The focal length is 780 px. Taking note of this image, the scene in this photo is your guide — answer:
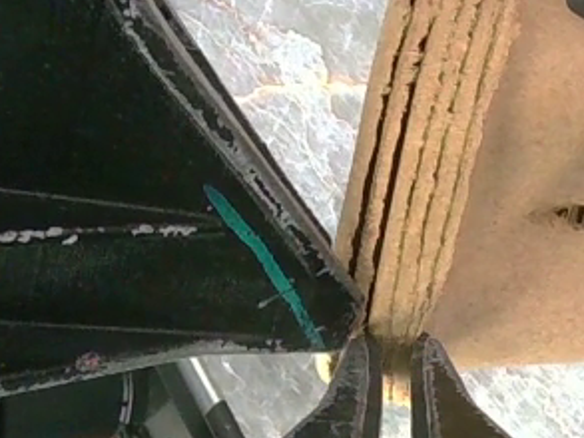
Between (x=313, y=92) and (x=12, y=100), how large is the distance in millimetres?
188

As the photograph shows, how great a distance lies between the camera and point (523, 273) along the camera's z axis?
14.5 centimetres

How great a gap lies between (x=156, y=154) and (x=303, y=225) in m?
0.03

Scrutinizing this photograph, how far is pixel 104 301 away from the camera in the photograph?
0.12 m

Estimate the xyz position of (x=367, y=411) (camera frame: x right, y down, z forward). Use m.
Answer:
(0.010, 0.026, 0.104)

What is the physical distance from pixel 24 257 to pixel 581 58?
9.8 cm

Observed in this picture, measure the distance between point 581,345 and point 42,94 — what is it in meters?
0.11

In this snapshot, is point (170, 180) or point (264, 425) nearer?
point (170, 180)

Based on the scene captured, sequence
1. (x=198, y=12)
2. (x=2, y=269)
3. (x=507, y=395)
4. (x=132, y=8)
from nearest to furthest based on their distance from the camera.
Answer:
1. (x=132, y=8)
2. (x=2, y=269)
3. (x=507, y=395)
4. (x=198, y=12)

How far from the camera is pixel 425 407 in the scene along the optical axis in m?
0.10

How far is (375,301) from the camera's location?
14.0cm

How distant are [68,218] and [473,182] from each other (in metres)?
0.07

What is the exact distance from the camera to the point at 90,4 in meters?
0.10

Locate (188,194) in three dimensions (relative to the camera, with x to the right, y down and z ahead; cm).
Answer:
(-1.4, -0.3, 11.5)

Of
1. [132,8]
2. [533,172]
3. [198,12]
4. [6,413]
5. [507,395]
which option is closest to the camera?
[132,8]

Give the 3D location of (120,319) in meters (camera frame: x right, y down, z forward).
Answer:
(-0.025, 0.015, 0.123)

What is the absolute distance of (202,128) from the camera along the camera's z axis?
0.11m

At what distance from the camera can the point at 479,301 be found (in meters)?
0.14

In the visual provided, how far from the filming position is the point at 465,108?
129 mm

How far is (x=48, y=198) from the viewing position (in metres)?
0.11

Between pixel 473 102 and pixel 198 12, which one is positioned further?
pixel 198 12

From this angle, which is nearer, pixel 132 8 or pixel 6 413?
pixel 132 8

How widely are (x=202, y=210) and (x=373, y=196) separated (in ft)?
0.11
